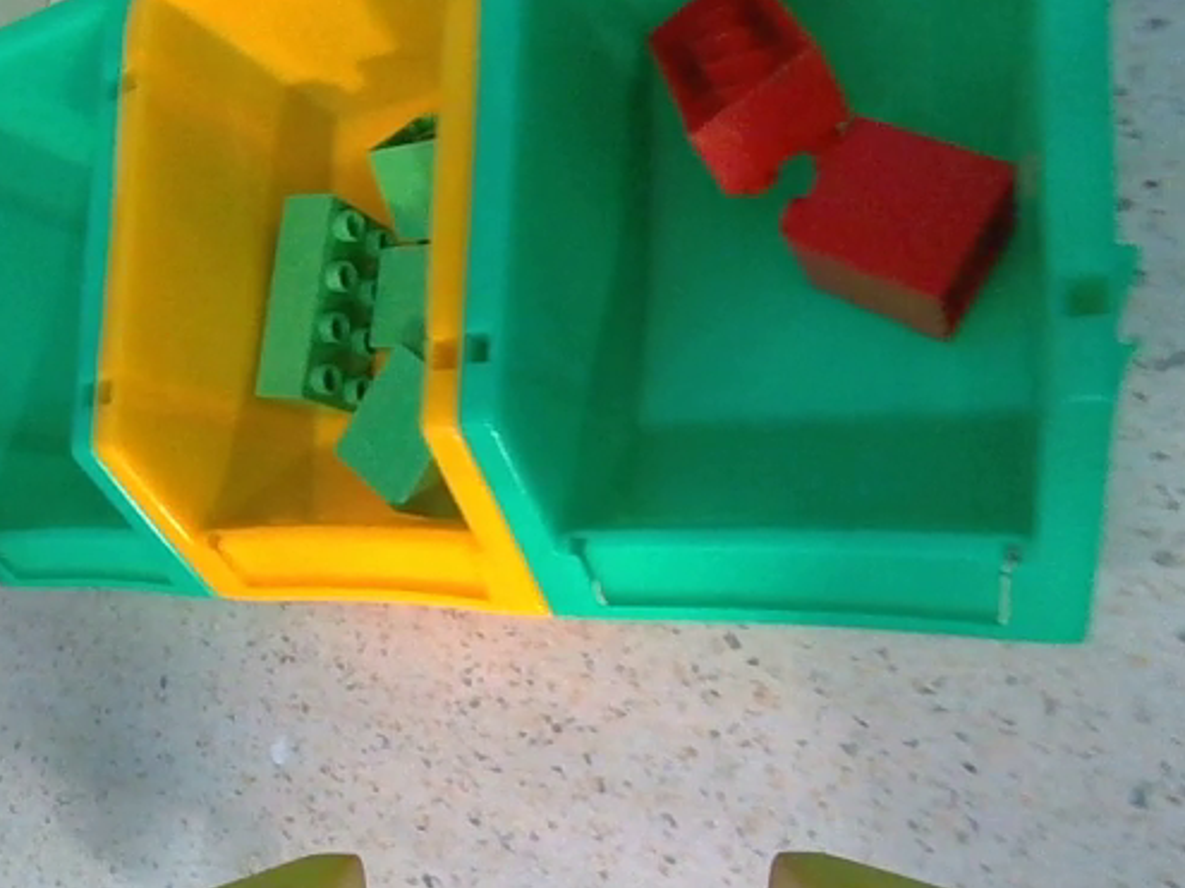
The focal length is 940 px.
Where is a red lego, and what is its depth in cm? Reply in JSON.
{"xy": [752, 82], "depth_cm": 20.6}
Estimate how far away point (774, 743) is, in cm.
24.3
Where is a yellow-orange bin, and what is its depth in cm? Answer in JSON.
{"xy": [269, 75], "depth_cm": 29.6}
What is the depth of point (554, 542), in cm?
21.8
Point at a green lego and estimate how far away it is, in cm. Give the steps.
Pixel: (317, 353)
Opposite edges: (310, 400), (338, 199)
Apparent size = √((338 - 310)² + (400 - 199)²) = 203 px
Actual size ≈ 6.2 cm
Distance = focal length · actual size / apparent size = 940 · 6.2 / 203 = 28.7 cm
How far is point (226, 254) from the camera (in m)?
0.285
